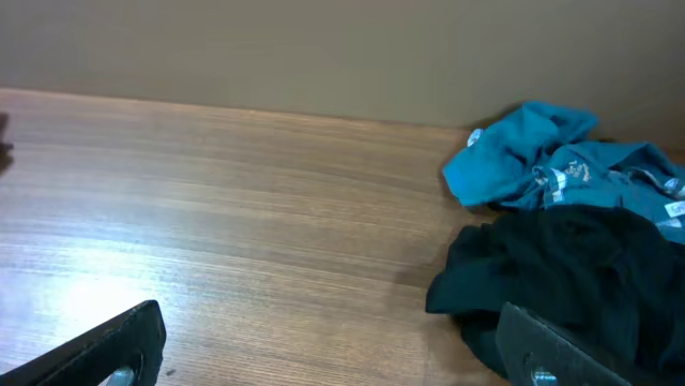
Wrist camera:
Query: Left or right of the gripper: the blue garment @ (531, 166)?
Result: right
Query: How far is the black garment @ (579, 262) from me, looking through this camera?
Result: 12.0 inches
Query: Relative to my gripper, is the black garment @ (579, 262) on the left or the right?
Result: right
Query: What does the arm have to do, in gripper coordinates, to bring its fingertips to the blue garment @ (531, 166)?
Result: 9.6 inches to the right; 3.3 inches down; 13.6 inches forward
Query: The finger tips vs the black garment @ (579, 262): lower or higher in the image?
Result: lower
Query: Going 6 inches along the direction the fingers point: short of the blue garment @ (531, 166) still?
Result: yes
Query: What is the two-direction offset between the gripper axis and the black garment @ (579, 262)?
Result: 8.3 inches to the right; 4.4 inches down
